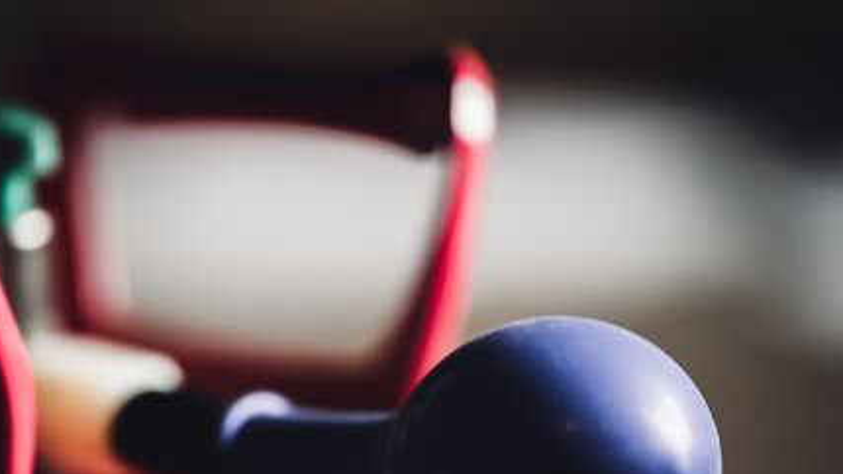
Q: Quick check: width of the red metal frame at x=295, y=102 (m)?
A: My estimate is 0.101 metres.
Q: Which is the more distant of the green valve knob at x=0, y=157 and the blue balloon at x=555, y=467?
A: the green valve knob
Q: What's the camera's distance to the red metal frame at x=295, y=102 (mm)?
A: Depth: 449 millimetres.
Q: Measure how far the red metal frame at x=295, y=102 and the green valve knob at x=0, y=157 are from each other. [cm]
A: About 9.1 centimetres apart.
